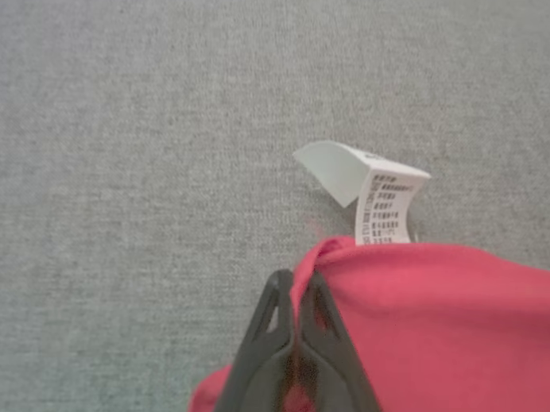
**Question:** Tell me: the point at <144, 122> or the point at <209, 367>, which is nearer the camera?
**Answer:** point at <209, 367>

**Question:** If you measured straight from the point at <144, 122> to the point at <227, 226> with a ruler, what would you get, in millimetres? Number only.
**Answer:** 53

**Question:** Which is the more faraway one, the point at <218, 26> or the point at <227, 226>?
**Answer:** point at <218, 26>

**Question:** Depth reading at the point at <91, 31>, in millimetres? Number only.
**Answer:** 175

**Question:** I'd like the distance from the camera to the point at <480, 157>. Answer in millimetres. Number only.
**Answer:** 145

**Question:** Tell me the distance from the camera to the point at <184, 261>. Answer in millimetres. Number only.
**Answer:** 117

